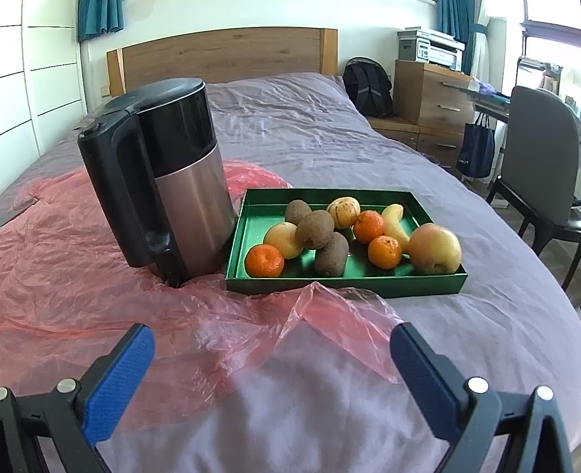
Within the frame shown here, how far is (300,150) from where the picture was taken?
717 millimetres

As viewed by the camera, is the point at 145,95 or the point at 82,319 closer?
the point at 145,95

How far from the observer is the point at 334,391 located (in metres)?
0.208

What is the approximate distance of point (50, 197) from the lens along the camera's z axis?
49.5cm

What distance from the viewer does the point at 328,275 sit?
330 millimetres

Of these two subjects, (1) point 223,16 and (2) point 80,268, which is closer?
(2) point 80,268

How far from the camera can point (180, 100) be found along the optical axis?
0.229 meters

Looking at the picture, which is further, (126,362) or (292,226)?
(292,226)

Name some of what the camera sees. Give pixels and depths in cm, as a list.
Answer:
- apple (435,249): 31.2 cm
- electric kettle (171,183): 26.7 cm

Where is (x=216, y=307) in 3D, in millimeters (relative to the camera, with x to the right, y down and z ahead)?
(-77, 74, 280)

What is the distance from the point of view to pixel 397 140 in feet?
5.289

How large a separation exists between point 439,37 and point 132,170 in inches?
79.05

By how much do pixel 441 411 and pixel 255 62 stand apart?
1.908 metres

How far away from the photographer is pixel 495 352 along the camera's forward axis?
222 mm

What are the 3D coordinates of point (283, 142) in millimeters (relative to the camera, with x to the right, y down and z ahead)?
(-18, -267, 772)

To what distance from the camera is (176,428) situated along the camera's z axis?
0.180 meters

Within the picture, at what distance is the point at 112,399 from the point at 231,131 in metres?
0.924

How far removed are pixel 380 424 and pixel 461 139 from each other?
1999 mm
